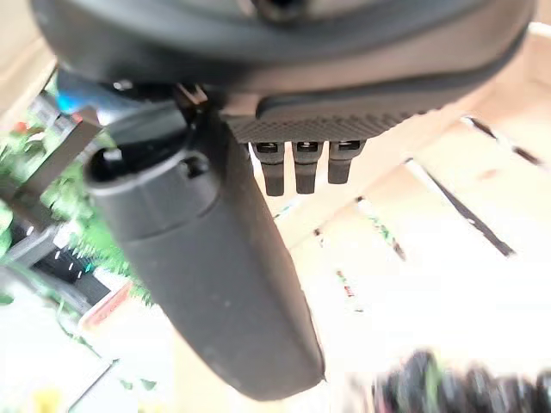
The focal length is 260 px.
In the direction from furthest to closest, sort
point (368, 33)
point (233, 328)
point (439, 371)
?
1. point (439, 371)
2. point (233, 328)
3. point (368, 33)

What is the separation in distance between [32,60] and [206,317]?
250 millimetres

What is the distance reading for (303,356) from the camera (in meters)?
0.074

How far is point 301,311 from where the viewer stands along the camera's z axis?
73 millimetres

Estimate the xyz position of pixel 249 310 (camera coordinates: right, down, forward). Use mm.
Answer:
(-5, 23, 62)

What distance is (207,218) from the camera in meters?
0.049

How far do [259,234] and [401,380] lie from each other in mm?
218

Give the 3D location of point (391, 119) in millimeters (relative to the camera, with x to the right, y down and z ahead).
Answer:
(34, -27, 73)

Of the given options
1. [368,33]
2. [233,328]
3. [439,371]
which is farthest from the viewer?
[439,371]

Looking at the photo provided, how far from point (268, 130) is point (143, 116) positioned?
0.041 metres

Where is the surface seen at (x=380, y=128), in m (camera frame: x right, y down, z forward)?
(0.034, -0.027, 0.081)

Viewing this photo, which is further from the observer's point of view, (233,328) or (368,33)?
(233,328)

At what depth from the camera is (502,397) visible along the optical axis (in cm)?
16.2

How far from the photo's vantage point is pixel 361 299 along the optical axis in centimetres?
25.6

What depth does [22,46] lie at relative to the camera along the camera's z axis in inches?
6.92

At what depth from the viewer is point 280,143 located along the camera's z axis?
0.352 feet

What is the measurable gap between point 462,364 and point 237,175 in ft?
0.748

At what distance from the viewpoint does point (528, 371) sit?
162mm

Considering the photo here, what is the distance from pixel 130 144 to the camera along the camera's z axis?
0.158 feet

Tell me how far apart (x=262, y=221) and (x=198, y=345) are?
0.034 m

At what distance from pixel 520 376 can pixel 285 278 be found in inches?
8.13

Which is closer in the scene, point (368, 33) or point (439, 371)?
point (368, 33)
